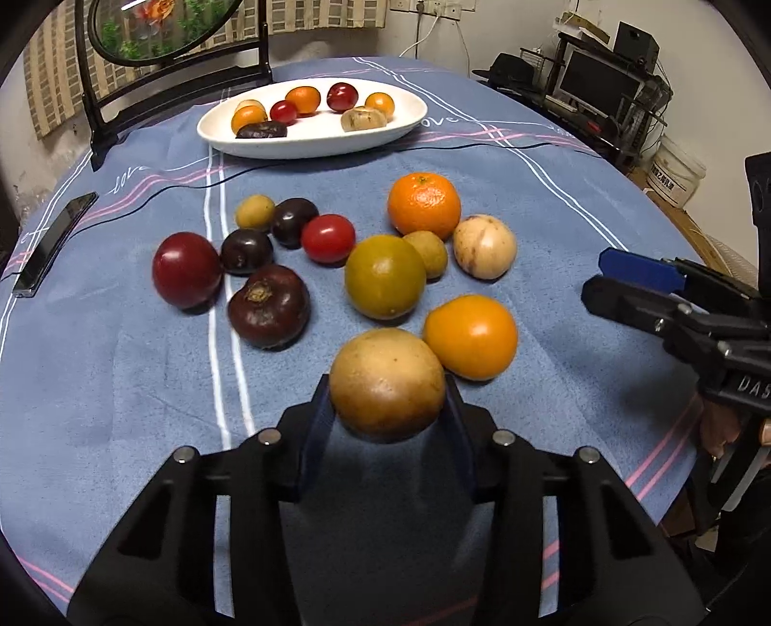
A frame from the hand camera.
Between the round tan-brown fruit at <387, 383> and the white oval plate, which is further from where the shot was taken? white oval plate
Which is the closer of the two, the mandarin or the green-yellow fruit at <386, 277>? green-yellow fruit
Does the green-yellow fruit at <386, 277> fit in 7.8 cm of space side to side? yep
